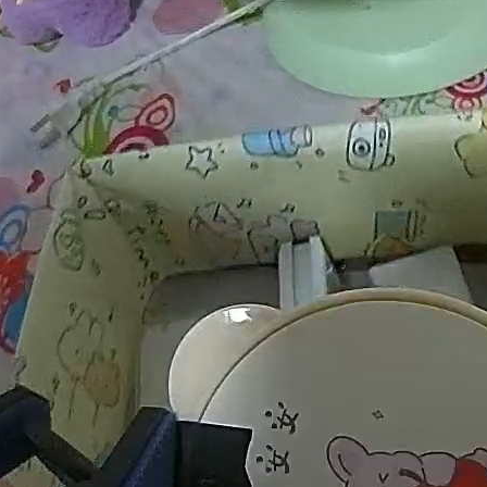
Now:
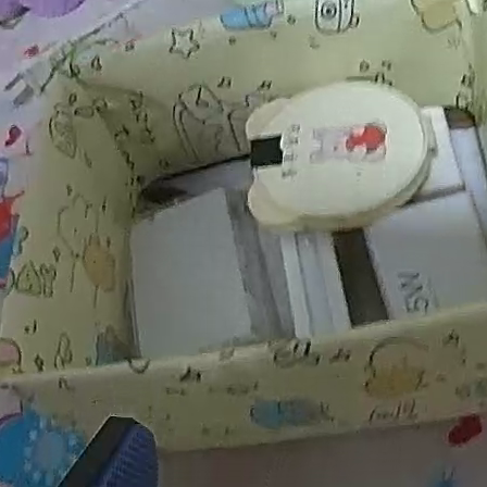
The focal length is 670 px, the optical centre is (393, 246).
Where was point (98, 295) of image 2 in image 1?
[99, 412]
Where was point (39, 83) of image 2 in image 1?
[66, 127]
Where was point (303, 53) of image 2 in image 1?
[331, 185]
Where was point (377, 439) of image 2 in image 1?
out of view
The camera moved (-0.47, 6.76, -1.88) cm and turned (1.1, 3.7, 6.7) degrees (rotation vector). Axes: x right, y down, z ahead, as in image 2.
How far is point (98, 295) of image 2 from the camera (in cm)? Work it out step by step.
Same point in image 1: (99, 412)
Lens distortion: too large to triangulate
Estimated depth ~ 25.9 cm
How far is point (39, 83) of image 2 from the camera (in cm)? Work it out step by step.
Same point in image 1: (66, 127)
Lens distortion: too large to triangulate
Estimated depth ~ 40.7 cm
